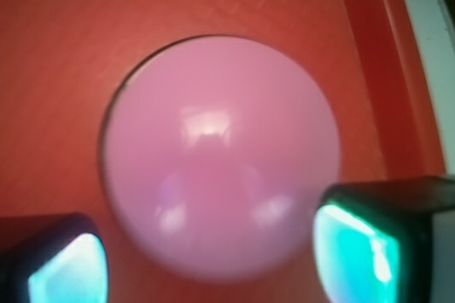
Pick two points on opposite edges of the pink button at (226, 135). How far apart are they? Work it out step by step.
Real size: about 7.3 cm
Edges: (167, 265), (267, 47)
Size in the image = sqrt((267 - 167)^2 + (265 - 47)^2) = 240 px
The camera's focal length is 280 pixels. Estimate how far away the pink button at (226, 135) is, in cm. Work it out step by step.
Distance = focal length * real size / size in the image = 280 * 7.3 / 240 = 8.5 cm
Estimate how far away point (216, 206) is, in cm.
8.3
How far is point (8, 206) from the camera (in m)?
0.11
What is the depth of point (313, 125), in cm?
8.7
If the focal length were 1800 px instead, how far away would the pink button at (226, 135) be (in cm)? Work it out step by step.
Distance = focal length * real size / size in the image = 1800 * 7.3 / 240 = 54.8 cm
